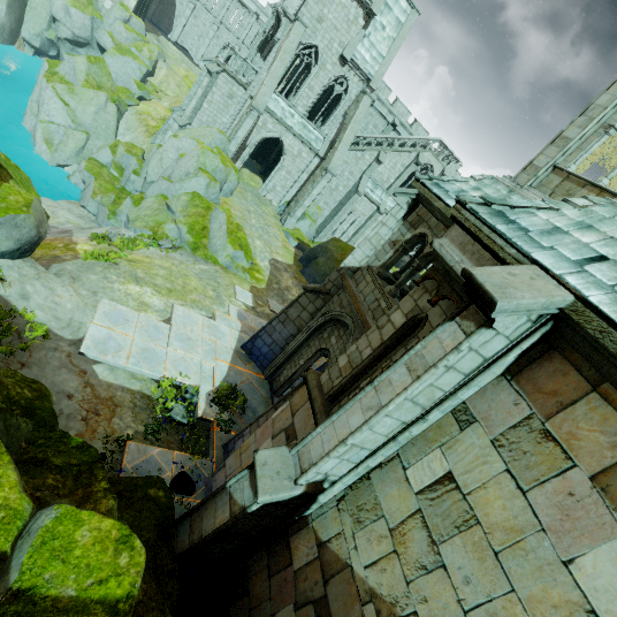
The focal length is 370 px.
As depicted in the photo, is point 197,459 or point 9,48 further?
point 9,48

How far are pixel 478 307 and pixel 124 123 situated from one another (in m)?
36.4

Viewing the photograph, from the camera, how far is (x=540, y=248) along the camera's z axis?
470cm

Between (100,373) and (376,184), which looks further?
(376,184)

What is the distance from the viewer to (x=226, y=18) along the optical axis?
178 ft

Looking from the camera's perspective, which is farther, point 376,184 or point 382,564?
point 376,184

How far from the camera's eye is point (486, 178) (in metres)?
10.0

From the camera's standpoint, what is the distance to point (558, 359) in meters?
4.17

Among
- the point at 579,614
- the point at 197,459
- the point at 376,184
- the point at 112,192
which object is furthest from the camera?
the point at 376,184

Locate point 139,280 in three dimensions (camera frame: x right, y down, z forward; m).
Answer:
(-6.00, -0.99, 13.32)

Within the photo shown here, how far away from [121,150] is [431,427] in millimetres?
32041

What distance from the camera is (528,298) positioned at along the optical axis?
12.8ft

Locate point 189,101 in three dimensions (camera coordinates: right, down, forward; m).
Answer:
(-9.78, -17.00, 30.85)

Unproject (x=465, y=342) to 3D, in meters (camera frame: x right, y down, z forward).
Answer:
(1.87, 0.41, 4.32)

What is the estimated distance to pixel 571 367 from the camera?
4038 millimetres

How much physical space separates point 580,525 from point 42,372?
1021 cm

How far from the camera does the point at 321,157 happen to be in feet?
103

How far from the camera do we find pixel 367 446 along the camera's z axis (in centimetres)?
522

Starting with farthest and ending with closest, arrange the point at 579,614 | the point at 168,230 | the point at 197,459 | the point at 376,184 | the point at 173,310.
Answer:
the point at 376,184, the point at 168,230, the point at 173,310, the point at 197,459, the point at 579,614

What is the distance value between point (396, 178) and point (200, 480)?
33450 mm

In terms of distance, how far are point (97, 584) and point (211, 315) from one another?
12.0 m

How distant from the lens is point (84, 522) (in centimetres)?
323

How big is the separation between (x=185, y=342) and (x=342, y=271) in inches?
223
